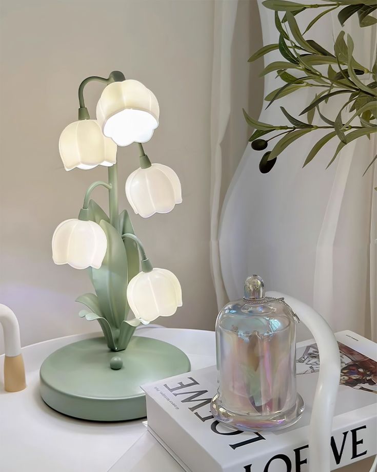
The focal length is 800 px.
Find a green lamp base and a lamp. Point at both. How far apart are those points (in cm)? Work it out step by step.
Green lamp base: pixel (104, 383), depth ≈ 93.0 cm
Lamp: pixel (114, 263), depth ≈ 98.9 cm
Offset across the image ≈ 13.7 cm
Depth offset = 98.9 - 93.0 = 5.9 cm
Total distance = sqrt(offset across the image^2 + depth offset^2) = sqrt(13.7^2 + 5.9^2) = 14.9 cm
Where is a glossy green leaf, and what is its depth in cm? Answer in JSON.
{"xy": [112, 277], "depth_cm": 99.1}
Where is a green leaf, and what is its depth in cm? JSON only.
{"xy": [129, 249], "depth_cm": 101.3}
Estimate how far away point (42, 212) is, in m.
1.159
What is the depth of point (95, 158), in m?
0.927
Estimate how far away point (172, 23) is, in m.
1.193
